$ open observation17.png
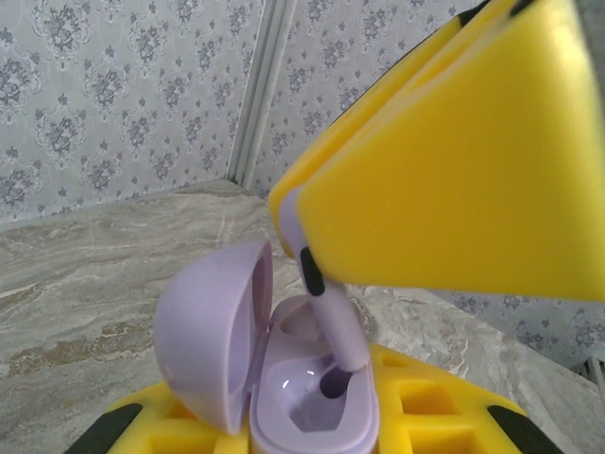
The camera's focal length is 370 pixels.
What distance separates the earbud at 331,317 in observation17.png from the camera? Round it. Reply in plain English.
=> From the lens, the earbud at 331,317 in observation17.png is about 6 centimetres away.
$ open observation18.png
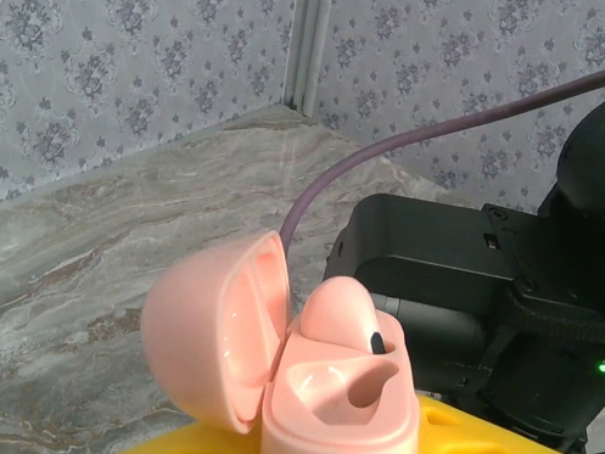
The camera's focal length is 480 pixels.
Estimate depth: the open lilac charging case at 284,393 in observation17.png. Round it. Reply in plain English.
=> The distance from the camera to the open lilac charging case at 284,393 in observation17.png is 6 centimetres.
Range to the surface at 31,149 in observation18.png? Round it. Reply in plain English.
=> The picture puts the surface at 31,149 in observation18.png at a depth of 54 centimetres.
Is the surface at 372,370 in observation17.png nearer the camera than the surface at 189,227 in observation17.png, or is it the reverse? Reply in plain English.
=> Of the two, the surface at 372,370 in observation17.png and the surface at 189,227 in observation17.png, the one nearest the camera is the surface at 372,370 in observation17.png.
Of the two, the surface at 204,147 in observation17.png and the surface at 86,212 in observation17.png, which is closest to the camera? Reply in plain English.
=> Out of the surface at 204,147 in observation17.png and the surface at 86,212 in observation17.png, closest to the camera is the surface at 86,212 in observation17.png.
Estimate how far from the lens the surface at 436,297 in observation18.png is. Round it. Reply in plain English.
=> In camera coordinates, the surface at 436,297 in observation18.png has a depth of 16 centimetres.
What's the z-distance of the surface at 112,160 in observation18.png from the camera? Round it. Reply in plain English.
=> Measured from the camera, the surface at 112,160 in observation18.png is 63 centimetres away.
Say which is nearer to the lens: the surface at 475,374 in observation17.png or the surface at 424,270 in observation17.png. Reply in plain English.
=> Of the two, the surface at 475,374 in observation17.png and the surface at 424,270 in observation17.png, the one nearest the camera is the surface at 424,270 in observation17.png.
